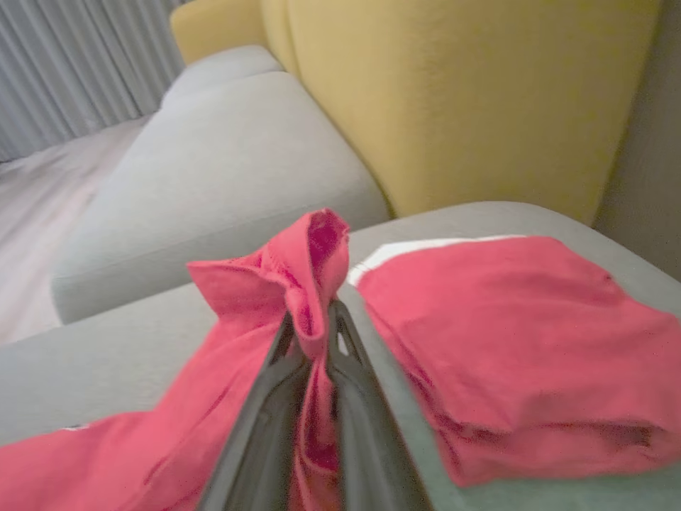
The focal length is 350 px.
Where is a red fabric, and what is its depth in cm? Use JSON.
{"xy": [569, 389], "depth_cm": 15.7}
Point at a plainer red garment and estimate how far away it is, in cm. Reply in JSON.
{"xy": [130, 463], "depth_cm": 18.8}
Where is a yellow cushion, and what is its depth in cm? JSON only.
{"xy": [471, 91], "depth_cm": 38.2}
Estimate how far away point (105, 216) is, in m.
0.589
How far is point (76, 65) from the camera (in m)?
2.846
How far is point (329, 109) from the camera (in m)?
0.869
